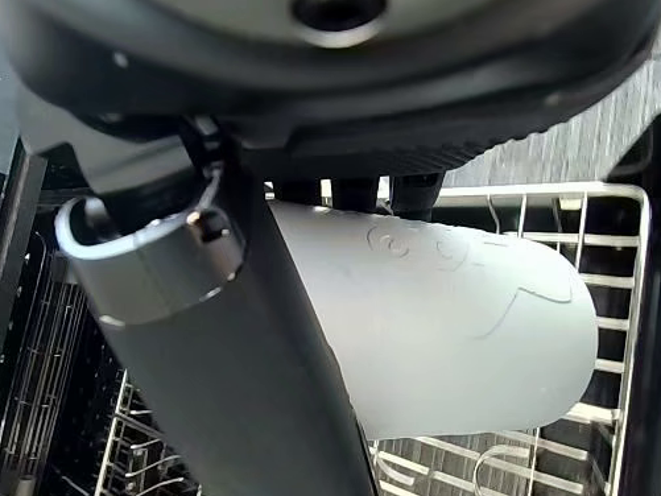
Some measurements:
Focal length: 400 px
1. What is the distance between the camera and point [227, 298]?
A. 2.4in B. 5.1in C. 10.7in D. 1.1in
A. 2.4in
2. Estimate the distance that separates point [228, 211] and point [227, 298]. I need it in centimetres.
1.3cm
